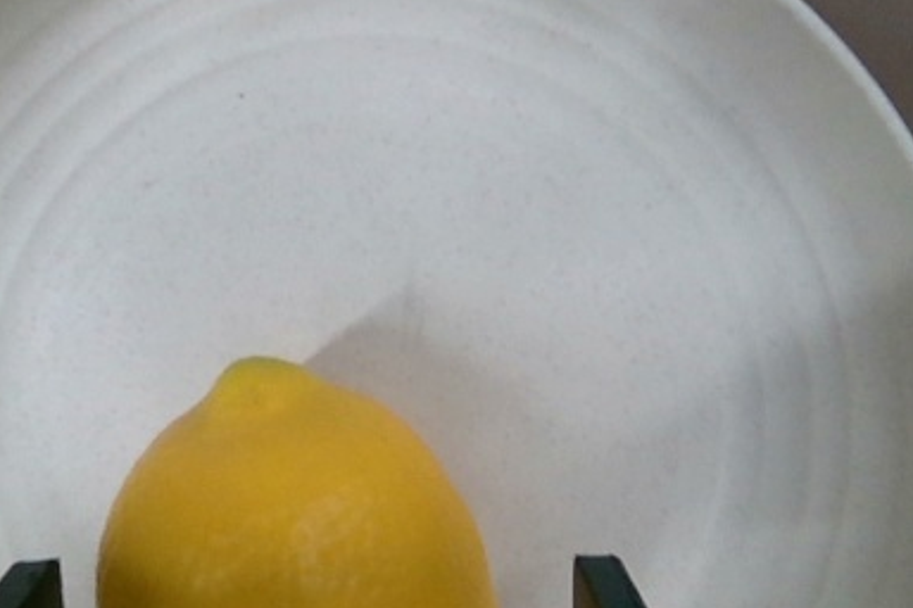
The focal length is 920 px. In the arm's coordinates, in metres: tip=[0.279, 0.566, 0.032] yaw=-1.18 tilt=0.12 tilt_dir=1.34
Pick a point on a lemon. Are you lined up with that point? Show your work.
Lemon: pixel (303, 597)
Where the gripper would land: (318, 578)
Gap right in the picture: about 0.004 m
Gap up in the picture: about 0.011 m, after correcting for the viewing angle (in raw pixels, the point is below the landing spot)
Picture right, in the arm's axes = (cos(yaw), sin(yaw)) = (cos(-1.18), sin(-1.18)) = (0.381, -0.925)
Picture up, in the arm's axes = (-sin(yaw), cos(yaw)) = (0.925, 0.381)
Move = gap right * picture right + gap up * picture up = 0.004 * (0.381, -0.925) + 0.011 * (0.925, 0.381) = (0.012, 0.000) m
Goal = tip + move = (0.279, 0.566) + (0.012, 0.000) = (0.291, 0.566) m
Length of the move = sqrt(0.012^2 + 0.000^2) = 0.012 m
Lined up (within 0.02 m)? 0.012 < 0.02, so yes
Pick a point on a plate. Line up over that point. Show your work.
Plate: pixel (612, 217)
Where the gripper would land: (318, 578)
Gap right in the picture: about 0.054 m
Gap up in the picture: about 0.063 m
Picture right, in the arm's axes = (cos(yaw), sin(yaw)) = (cos(-1.18), sin(-1.18)) = (0.381, -0.925)
Picture up, in the arm's axes = (-sin(yaw), cos(yaw)) = (0.925, 0.381)
Move = gap right * picture right + gap up * picture up = 0.054 * (0.381, -0.925) + 0.063 * (0.925, 0.381) = (0.079, -0.026) m
Goal = tip + move = (0.279, 0.566) + (0.079, -0.026) = (0.358, 0.540) m
Length of the move = sqrt(0.079^2 + (-0.026)^2) = 0.083 m
Already lined up (within 0.02 m)? 0.083 >= 0.02, so no
